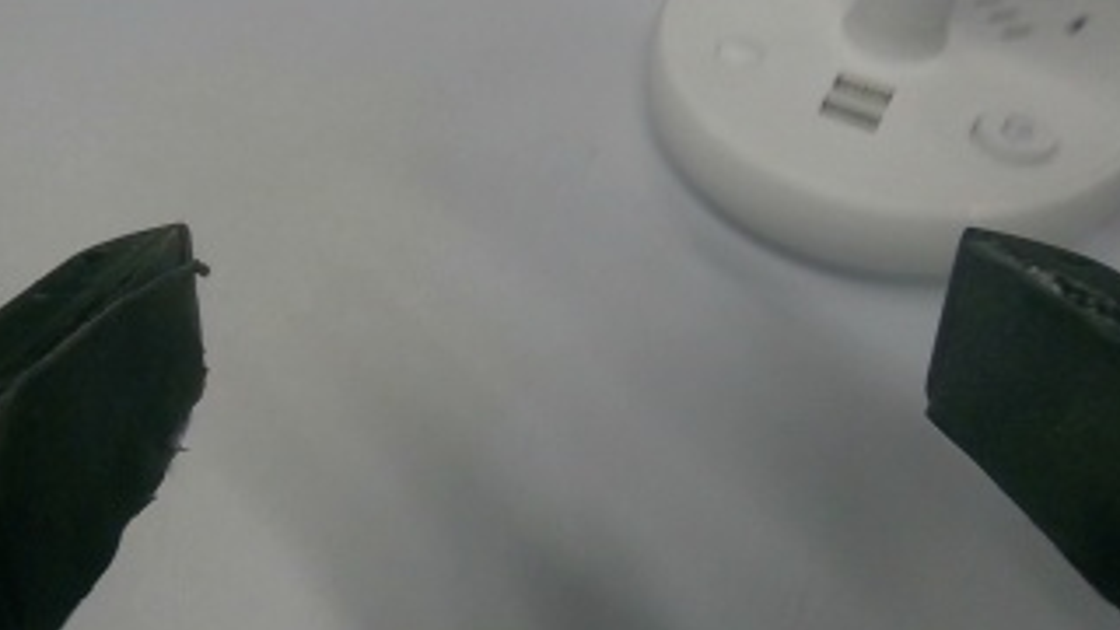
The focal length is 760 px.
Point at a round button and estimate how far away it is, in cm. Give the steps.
Pixel: (1013, 138)
Edge pixels: (974, 138), (1055, 138)
Span in the image = 1055 - 974 = 81 px
True span ≈ 1.7 cm
Distance from the camera = focal length × true span / span in the image = 760 × 1.7 / 81 = 16.0 cm
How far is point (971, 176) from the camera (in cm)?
16.2
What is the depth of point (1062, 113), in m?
0.17
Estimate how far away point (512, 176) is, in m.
0.21
